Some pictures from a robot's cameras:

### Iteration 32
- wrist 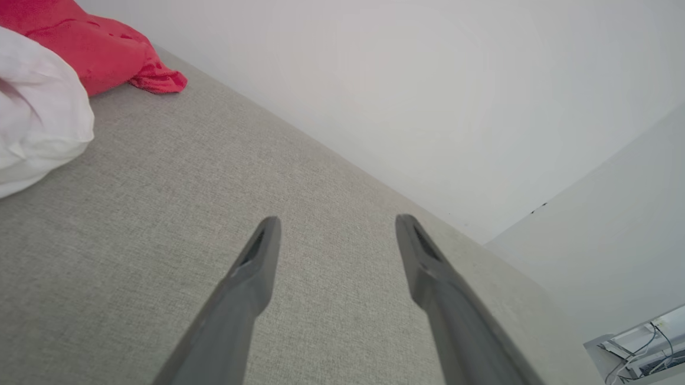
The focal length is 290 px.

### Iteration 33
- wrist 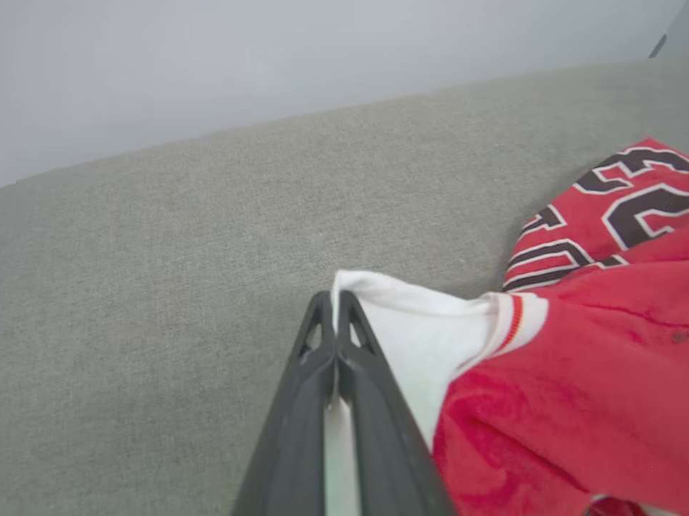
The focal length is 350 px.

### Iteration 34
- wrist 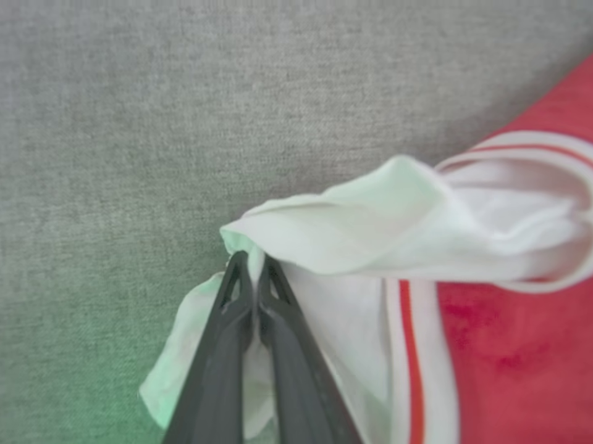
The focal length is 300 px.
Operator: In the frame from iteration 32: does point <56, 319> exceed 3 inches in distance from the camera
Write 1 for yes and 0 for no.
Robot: 1
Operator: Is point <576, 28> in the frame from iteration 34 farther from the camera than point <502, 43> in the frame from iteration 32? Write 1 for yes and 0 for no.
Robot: 0
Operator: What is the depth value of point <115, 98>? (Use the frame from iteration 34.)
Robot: About 4 inches.
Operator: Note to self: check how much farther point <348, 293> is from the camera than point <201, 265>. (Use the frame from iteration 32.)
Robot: About 2 inches.
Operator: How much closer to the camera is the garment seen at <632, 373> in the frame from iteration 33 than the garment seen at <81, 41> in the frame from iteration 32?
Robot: 2 inches.
